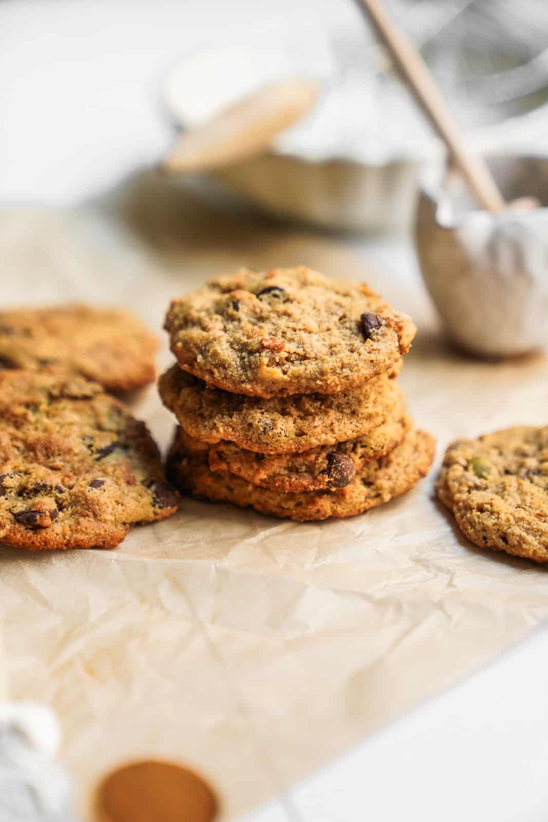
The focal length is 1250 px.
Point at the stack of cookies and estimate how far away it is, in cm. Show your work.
Pixel: (290, 395)
Opposite edges: (172, 304), (411, 487)
Apparent span = sqrt((411 - 172)^2 + (487 - 304)^2) = 301 px
True span ≈ 8.7 cm
Distance = focal length * true span / apparent span = 1250 * 8.7 / 301 = 36.1 cm
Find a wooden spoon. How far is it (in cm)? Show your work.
Pixel: (242, 127)
Opposite edges: (162, 169), (316, 86)
Apparent span = sqrt((316 - 162)^2 + (169 - 86)^2) = 175 px
True span ≈ 7.2 cm
Distance = focal length * true span / apparent span = 1250 * 7.2 / 175 = 51.4 cm
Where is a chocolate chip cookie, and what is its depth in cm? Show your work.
Pixel: (305, 502)
Opposite edges: (175, 483), (424, 475)
Apparent span = sqrt((424 - 175)^2 + (483 - 475)^2) = 249 px
True span ≈ 7.5 cm
Distance = focal length * true span / apparent span = 1250 * 7.5 / 249 = 37.7 cm
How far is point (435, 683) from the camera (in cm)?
32.2
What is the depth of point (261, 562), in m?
0.358
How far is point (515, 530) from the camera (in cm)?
35.7
